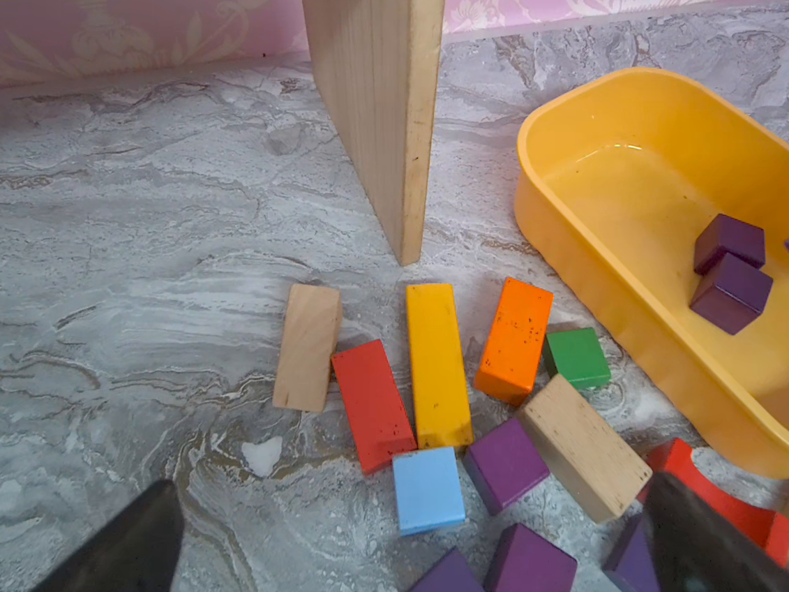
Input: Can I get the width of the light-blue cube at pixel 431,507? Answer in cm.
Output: Probably around 3.0 centimetres.
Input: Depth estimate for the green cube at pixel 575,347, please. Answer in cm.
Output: Close to 27.5 centimetres.
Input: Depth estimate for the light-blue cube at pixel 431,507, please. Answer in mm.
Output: Close to 214 millimetres.
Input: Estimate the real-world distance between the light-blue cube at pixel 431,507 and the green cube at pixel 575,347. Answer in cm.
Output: Roughly 11.9 centimetres in a straight line.
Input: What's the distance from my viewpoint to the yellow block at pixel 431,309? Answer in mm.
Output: 283 millimetres, roughly.
